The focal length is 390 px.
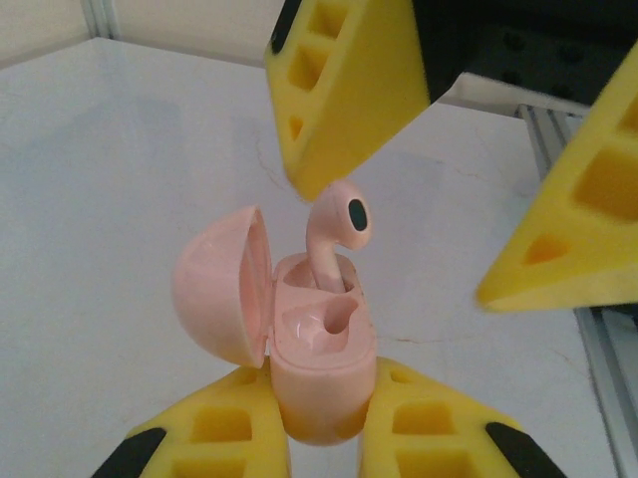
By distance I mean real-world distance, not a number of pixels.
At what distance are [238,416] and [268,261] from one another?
0.039m

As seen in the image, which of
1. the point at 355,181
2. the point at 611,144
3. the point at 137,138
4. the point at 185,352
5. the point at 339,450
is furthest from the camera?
the point at 137,138

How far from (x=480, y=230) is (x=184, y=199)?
0.877ft

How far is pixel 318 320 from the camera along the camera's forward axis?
8.2cm

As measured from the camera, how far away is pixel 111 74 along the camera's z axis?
1.805ft

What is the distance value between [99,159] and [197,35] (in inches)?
15.68

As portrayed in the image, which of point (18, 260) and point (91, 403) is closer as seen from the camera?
point (91, 403)

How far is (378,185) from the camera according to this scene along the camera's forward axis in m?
0.393

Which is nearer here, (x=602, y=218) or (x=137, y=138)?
(x=602, y=218)

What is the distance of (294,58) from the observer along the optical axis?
0.098 meters

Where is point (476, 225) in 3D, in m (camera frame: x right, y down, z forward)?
(0.143, -0.010, 0.357)

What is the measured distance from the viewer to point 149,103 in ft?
1.608

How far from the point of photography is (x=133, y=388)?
0.216 metres

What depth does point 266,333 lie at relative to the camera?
0.260ft

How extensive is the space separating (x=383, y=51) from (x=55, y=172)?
1.220ft

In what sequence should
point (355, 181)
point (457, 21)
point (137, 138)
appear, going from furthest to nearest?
point (137, 138)
point (355, 181)
point (457, 21)

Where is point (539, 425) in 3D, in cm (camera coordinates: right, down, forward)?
(12.5, 10.8, 22.1)

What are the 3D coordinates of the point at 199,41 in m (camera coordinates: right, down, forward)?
(-0.210, -0.342, 0.680)

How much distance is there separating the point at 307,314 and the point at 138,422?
0.566ft

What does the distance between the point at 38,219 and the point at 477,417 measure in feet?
1.174

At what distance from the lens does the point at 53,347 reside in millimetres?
231

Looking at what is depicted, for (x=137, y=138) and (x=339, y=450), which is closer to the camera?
(x=339, y=450)

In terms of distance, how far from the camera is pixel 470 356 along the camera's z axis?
252mm
